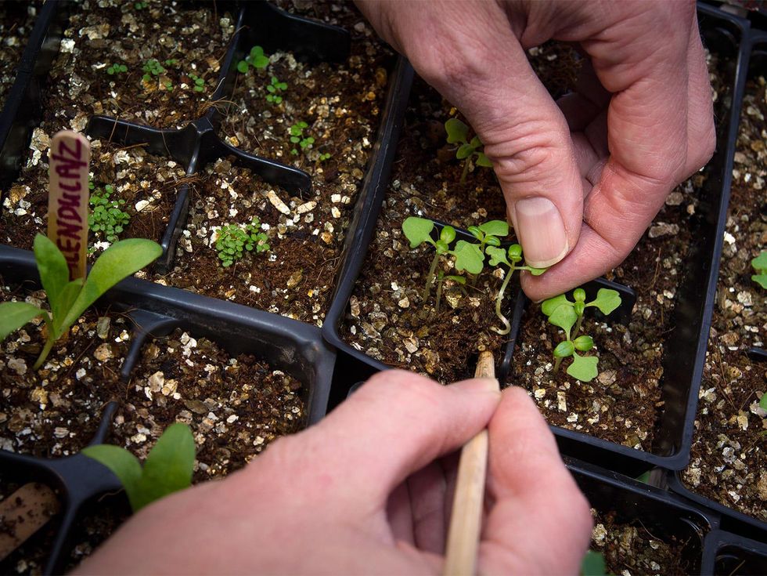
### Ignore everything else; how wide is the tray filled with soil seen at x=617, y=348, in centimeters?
To fit around the tray filled with soil seen at x=617, y=348, the fingers should spread 11.9cm.

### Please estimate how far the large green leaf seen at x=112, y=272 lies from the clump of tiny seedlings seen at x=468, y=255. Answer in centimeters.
The large green leaf seen at x=112, y=272 and the clump of tiny seedlings seen at x=468, y=255 sit about 10.0cm from each other.

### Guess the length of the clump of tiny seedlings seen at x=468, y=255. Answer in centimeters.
The estimated length of the clump of tiny seedlings seen at x=468, y=255 is 4.2cm.

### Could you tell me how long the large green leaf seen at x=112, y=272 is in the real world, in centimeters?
In real life, the large green leaf seen at x=112, y=272 is about 3.3cm long.

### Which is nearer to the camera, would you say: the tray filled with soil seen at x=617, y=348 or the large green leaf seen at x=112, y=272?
When the tray filled with soil seen at x=617, y=348 and the large green leaf seen at x=112, y=272 are compared by distance to the camera, the closer is the large green leaf.

